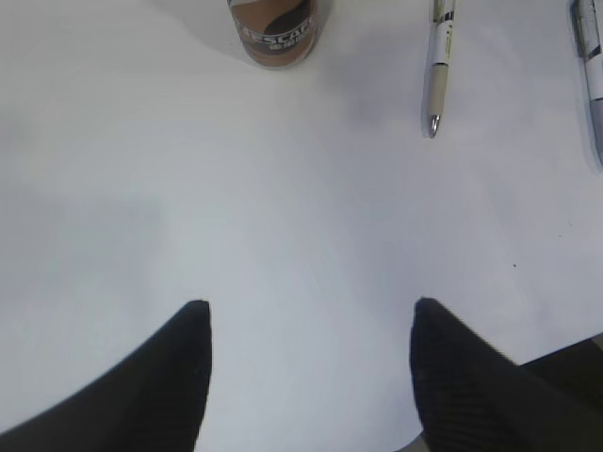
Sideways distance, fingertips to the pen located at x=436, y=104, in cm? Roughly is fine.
right by 10
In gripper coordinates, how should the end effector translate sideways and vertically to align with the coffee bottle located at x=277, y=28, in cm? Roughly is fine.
left by 2, up by 7
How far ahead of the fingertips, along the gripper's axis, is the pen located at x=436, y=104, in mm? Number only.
252
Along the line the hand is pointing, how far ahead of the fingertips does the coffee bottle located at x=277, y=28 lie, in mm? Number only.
205
